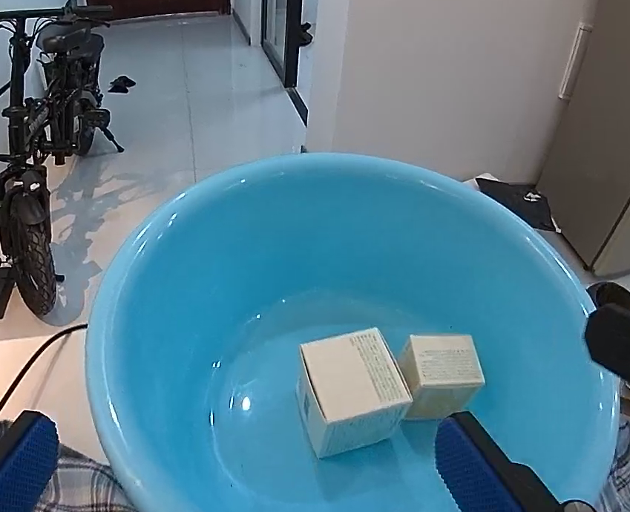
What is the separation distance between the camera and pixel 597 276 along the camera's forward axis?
1.559m

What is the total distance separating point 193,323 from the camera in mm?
291

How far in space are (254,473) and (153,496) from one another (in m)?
0.131

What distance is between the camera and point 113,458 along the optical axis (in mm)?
160

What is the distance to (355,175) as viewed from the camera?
0.335 metres

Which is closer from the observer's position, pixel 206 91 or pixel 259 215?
pixel 259 215

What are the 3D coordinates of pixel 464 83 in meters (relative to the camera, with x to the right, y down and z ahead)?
(0.525, -0.586, 1.428)

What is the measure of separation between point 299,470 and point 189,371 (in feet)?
0.323

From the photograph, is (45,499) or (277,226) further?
(277,226)

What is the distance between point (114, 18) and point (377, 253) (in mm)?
3778

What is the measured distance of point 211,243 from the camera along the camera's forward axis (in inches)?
11.69

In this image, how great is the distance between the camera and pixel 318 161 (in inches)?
13.04

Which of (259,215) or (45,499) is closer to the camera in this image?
(45,499)

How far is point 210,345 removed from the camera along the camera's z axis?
1.020 feet

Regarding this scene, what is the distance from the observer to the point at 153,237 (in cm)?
25.5

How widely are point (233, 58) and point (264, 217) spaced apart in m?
2.706

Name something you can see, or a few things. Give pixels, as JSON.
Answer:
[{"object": "black e-bike", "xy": [41, 130]}]

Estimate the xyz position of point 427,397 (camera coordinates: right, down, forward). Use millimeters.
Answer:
(78, 93, 290)
